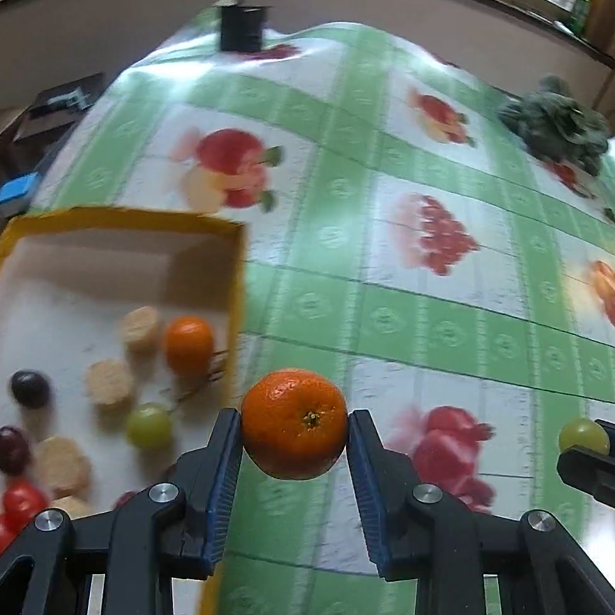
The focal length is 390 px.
### Which vertical edge of the picture, left or right, is nearest to the yellow-rimmed box at x=47, y=300?
left

### Would an on-camera flash light the orange at x=292, y=411 less strongly than the green fruit at x=148, y=425?
no

### For a time-of-flight sensor at the lens, would the orange at x=292, y=411 or the green fruit at x=148, y=425 return its echo earlier? Answer the orange at x=292, y=411 or the green fruit at x=148, y=425.
the orange

### A mislabeled point sits on the orange at x=292, y=411 although it was supposed to mark the green fruit at x=148, y=425. Is the mistake an offset to the left or right?
right

### If something struck the yellow-rimmed box at x=47, y=300 on its left as seen in the photo, would the yellow-rimmed box at x=47, y=300 move toward the edge or the middle of the frame?
the middle

